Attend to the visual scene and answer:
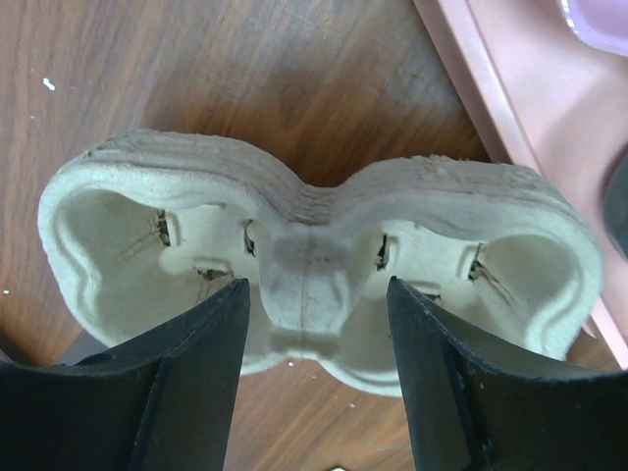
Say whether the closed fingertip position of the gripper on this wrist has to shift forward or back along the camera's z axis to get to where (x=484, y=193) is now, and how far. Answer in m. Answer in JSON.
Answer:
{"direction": "back", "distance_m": 0.022}

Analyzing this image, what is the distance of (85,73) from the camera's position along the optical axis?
7.40 inches

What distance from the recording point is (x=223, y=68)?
18.1 cm

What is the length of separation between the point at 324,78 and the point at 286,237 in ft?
0.269

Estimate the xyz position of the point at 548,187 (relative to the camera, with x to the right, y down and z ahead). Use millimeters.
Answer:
(82, -20, 139)

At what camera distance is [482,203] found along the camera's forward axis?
0.126 m

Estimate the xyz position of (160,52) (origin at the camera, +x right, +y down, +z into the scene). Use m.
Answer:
(-0.076, -0.089, 0.180)

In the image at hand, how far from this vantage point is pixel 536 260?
152 millimetres

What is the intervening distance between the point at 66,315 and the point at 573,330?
0.317 meters

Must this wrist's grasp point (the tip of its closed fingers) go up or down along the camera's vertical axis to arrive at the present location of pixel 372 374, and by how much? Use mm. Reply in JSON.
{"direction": "down", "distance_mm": 43}

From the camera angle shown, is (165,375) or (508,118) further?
(508,118)

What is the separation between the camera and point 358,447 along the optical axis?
334mm

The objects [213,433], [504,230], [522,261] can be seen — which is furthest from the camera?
[522,261]

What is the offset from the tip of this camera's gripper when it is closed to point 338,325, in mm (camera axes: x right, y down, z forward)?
(8, 18, 15)

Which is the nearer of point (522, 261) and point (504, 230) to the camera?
point (504, 230)

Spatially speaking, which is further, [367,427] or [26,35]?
[367,427]

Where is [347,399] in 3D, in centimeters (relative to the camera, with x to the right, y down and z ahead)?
(2.0, 12.4, 30.1)

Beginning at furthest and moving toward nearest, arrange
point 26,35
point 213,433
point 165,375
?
1. point 26,35
2. point 213,433
3. point 165,375

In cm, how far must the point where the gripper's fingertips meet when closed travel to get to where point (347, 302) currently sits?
1.7

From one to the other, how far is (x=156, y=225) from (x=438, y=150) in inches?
5.70

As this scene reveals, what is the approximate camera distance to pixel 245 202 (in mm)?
139

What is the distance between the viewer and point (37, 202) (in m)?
0.231

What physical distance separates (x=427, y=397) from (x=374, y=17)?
0.152 meters

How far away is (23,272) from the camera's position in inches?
10.37

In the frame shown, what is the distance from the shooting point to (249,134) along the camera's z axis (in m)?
0.196

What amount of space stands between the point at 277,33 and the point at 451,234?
11.8cm

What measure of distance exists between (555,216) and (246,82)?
0.470 ft
